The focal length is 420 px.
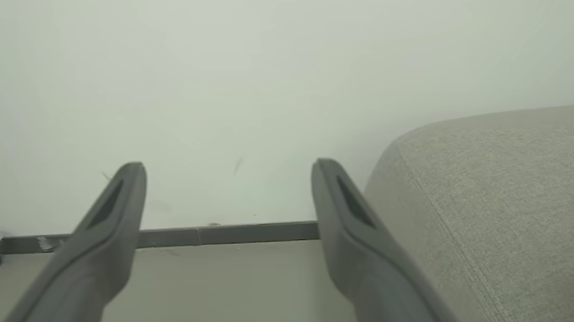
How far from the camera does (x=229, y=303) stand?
767 mm

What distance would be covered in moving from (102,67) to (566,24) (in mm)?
739

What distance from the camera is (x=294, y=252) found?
88.6 cm

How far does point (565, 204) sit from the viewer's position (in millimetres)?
378

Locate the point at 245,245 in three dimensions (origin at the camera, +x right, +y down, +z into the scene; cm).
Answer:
(-9.0, 18.4, 90.8)

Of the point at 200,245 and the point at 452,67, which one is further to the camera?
the point at 200,245

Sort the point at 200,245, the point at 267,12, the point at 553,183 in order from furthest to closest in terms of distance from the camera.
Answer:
the point at 200,245, the point at 267,12, the point at 553,183

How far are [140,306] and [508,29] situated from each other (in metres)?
0.773

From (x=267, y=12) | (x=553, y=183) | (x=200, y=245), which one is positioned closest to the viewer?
(x=553, y=183)

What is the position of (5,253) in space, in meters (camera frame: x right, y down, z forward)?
(-0.663, 0.219, 0.887)

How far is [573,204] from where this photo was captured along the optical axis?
0.377m

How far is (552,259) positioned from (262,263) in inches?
23.28

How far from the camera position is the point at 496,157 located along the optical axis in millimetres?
453

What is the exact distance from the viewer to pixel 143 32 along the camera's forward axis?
69.4 centimetres

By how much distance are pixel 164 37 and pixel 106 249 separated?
683 millimetres

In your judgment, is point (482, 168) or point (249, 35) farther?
point (249, 35)

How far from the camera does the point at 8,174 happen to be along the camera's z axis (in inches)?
31.68

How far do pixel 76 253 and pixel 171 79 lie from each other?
27.51 inches

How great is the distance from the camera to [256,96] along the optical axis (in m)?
0.758

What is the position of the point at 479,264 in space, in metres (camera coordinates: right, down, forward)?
(0.151, 0.083, 0.360)

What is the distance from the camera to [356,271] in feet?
0.275

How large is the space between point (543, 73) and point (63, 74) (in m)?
0.804

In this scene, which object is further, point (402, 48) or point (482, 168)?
point (402, 48)
